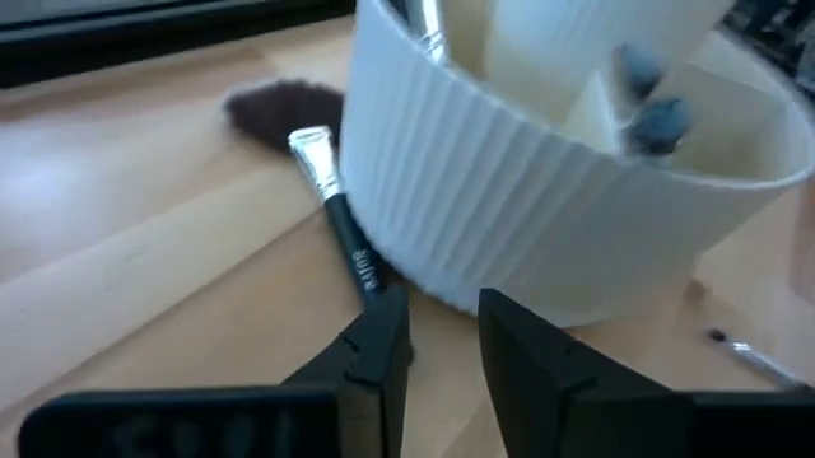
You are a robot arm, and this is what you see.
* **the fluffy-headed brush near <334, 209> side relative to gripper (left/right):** Left
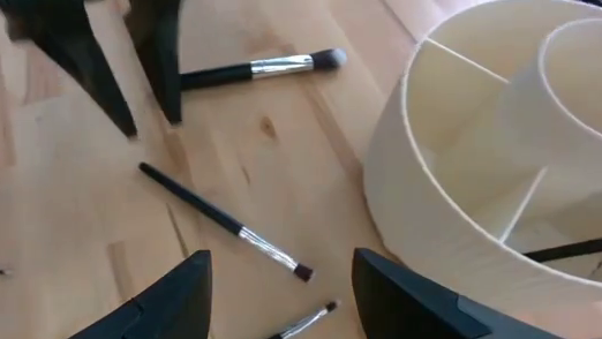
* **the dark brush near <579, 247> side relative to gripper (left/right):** Right
